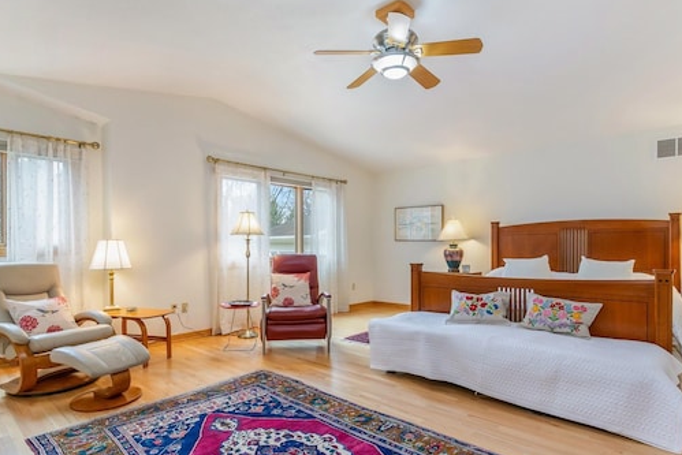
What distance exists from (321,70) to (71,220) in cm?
304

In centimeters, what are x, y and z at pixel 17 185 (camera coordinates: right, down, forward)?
(-313, -41, 385)

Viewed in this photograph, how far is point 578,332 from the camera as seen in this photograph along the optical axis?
9.86 ft

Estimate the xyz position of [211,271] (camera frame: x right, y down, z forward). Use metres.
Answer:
(-1.66, 0.56, 5.06)

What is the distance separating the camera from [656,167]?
15.3 ft

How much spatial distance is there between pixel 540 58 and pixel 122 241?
449 cm

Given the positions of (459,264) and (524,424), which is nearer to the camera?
(524,424)

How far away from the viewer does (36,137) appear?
157 inches

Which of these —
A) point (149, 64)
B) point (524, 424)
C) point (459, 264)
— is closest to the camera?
point (524, 424)

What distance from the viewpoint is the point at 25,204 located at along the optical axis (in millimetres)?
3884

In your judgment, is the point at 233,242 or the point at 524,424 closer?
the point at 524,424

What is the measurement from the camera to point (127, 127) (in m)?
4.46

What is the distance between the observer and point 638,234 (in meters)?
4.64

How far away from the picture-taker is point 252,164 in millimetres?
5532

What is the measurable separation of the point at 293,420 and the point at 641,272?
14.0 ft

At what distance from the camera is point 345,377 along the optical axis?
3.45 metres

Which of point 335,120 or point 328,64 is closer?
point 328,64

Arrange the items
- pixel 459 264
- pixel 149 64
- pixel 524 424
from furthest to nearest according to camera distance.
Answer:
pixel 459 264
pixel 149 64
pixel 524 424

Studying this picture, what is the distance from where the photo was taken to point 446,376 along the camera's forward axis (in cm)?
317

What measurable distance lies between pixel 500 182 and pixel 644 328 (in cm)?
323

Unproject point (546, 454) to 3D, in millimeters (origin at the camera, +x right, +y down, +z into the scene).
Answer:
(1136, 1260, 2203)

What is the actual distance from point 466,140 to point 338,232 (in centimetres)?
246

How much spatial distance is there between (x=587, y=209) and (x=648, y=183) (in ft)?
2.21
